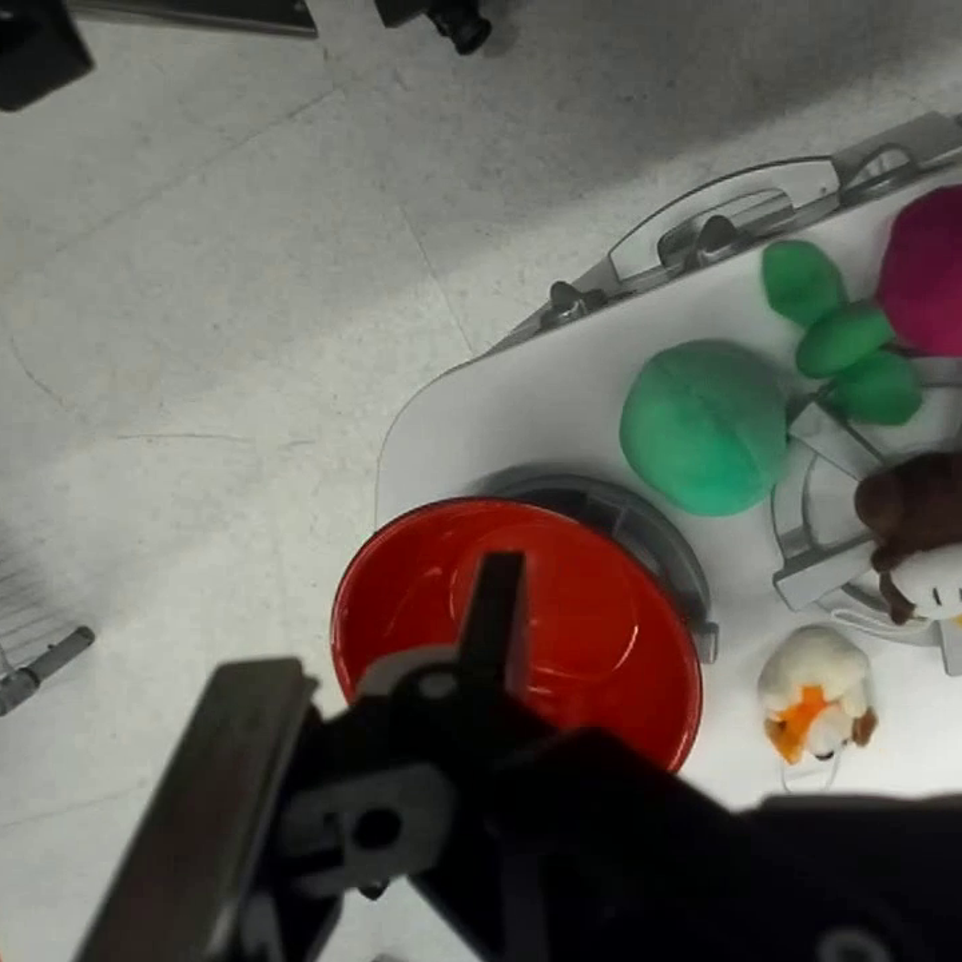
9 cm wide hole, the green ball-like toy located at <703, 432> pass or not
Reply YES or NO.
YES.
